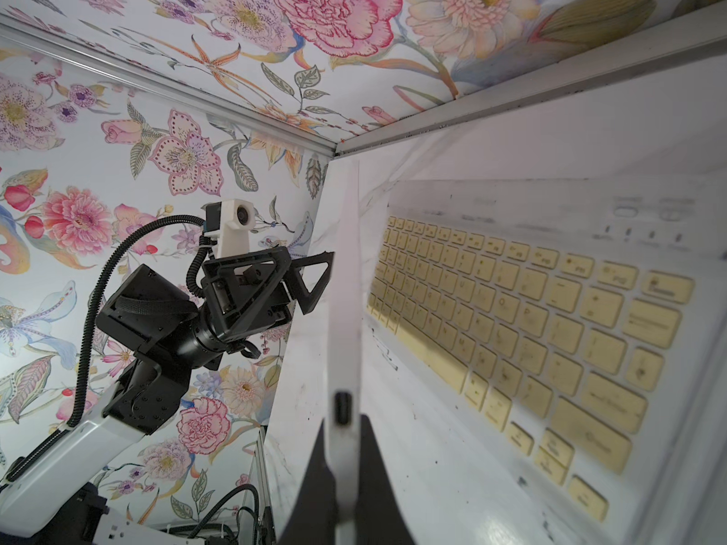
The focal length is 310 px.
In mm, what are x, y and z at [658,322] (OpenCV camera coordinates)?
(114, 18, 128)

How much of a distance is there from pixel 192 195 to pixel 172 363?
45.8 cm

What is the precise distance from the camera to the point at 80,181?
569mm

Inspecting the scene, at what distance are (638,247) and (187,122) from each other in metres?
0.751

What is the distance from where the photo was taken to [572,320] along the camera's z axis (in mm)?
154

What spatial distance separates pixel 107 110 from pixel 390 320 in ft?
2.256

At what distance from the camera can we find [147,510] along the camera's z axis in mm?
782

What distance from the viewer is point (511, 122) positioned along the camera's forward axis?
26.7 cm

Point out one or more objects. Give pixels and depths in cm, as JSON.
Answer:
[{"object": "wall", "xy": [58, 141], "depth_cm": 54.0}]

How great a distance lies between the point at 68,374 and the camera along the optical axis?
64.0 cm

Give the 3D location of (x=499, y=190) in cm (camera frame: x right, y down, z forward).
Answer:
(8.7, -5.0, 20.2)

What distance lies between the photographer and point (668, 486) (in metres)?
0.131

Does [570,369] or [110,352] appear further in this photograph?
[110,352]

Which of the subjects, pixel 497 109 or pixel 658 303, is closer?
pixel 658 303

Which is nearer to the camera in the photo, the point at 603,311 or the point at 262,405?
the point at 603,311

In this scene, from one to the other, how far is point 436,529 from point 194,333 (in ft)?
0.914

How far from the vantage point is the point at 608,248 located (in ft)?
0.478

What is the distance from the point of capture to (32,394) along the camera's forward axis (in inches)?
24.35
